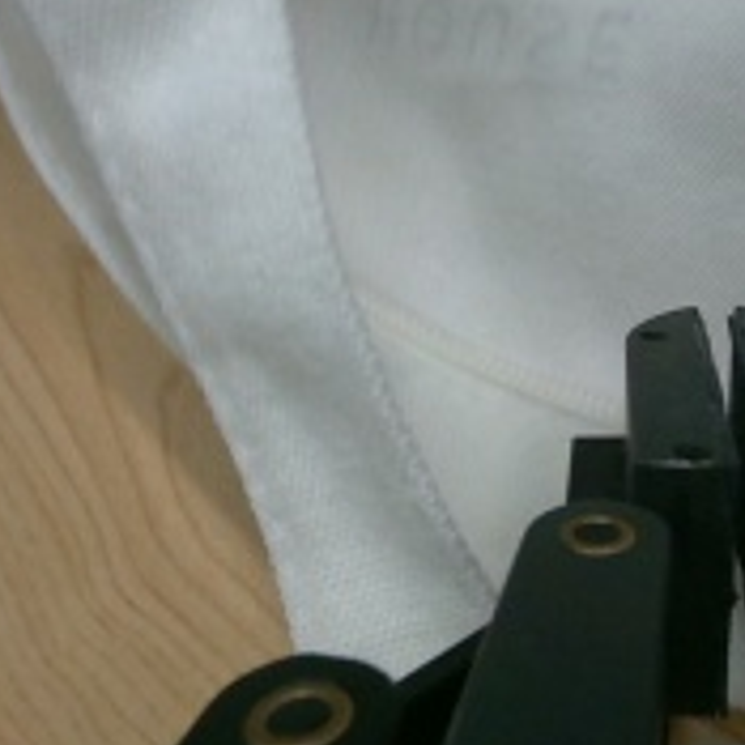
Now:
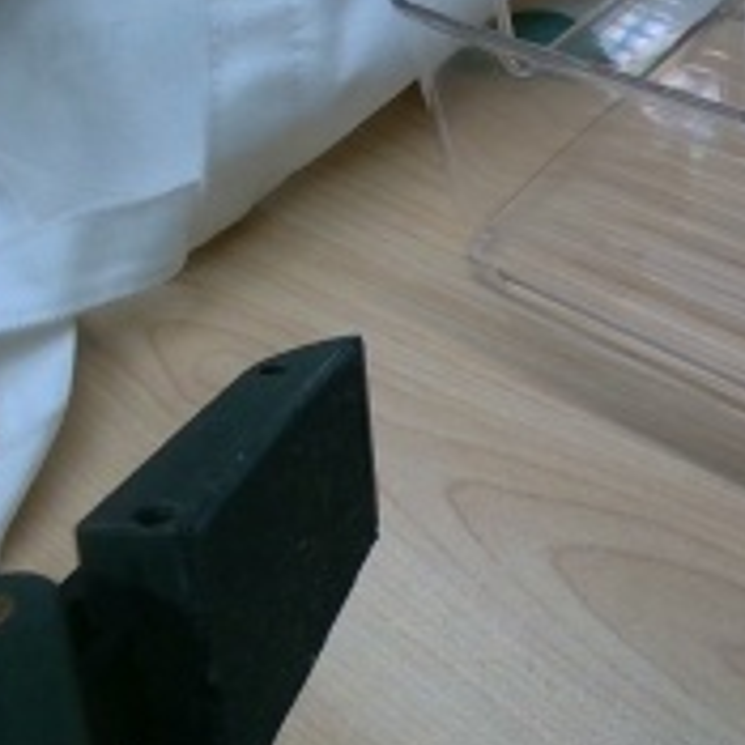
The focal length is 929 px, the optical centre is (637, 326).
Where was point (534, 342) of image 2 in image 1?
out of view
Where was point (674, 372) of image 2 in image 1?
out of view
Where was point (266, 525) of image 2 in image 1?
on the gripper
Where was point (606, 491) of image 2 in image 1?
out of view
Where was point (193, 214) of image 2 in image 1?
out of view
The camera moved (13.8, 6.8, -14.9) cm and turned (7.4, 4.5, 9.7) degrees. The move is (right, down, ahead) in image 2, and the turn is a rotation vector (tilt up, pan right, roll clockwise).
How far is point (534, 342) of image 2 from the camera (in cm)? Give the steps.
Same point in image 1: out of view, so can't triangulate
Depth by eye ≈ 22.5 cm
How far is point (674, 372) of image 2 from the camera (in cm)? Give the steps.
Same point in image 1: out of view, so can't triangulate
Depth by eye ≈ 21.6 cm
